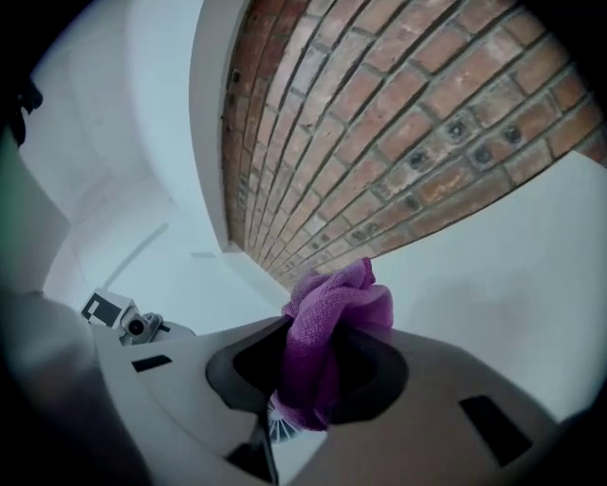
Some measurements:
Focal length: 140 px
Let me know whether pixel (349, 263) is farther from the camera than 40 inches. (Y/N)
N
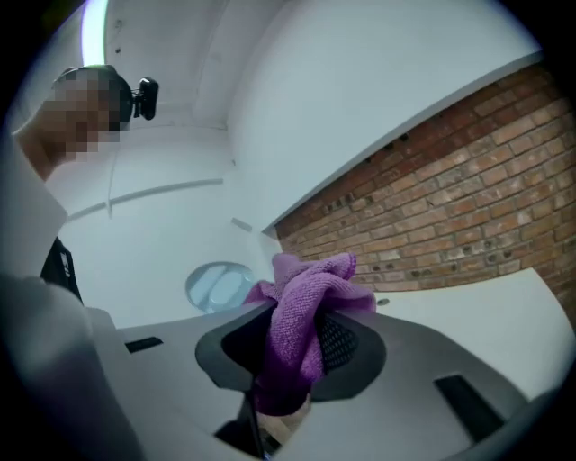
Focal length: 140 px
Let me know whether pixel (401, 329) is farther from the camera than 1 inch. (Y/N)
Y
